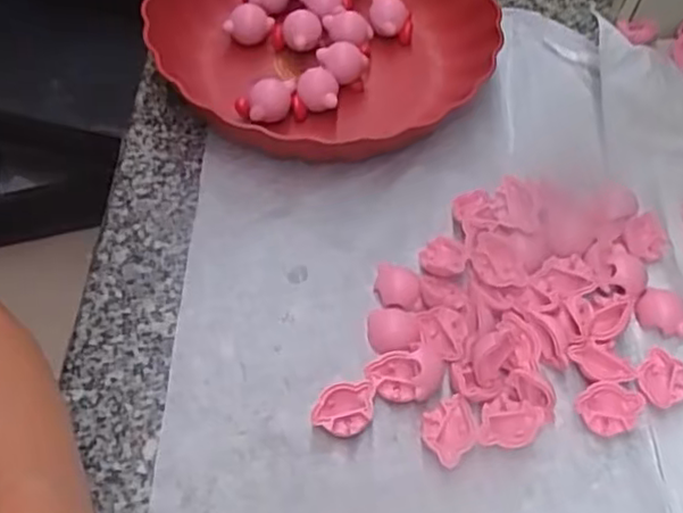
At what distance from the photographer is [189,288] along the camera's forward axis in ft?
1.44

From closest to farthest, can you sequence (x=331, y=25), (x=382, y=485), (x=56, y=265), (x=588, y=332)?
1. (x=382, y=485)
2. (x=588, y=332)
3. (x=331, y=25)
4. (x=56, y=265)

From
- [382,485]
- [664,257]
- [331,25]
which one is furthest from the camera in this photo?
[331,25]

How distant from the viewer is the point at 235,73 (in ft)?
1.85

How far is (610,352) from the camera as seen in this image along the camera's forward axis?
0.42 m

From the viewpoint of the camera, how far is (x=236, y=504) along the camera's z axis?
0.37m

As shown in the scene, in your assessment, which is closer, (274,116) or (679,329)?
(679,329)

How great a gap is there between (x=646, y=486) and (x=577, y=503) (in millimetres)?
38

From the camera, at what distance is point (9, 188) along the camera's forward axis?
4.207 feet

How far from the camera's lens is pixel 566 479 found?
0.39 m

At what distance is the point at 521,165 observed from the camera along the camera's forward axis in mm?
516

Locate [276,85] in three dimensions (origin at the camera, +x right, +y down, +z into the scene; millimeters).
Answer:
(-45, -117, 503)

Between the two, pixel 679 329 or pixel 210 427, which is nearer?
pixel 210 427

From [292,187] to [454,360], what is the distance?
0.524 ft

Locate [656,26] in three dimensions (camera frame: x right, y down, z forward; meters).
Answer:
(0.237, -0.173, 0.561)

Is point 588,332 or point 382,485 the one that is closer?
point 382,485

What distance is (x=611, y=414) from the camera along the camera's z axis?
0.40 m

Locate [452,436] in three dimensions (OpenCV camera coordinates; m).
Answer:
(0.058, 0.094, 0.388)

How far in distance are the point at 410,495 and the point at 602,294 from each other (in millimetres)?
166

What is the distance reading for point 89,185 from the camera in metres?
1.34

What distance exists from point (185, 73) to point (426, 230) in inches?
8.78

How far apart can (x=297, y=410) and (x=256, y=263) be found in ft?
0.33
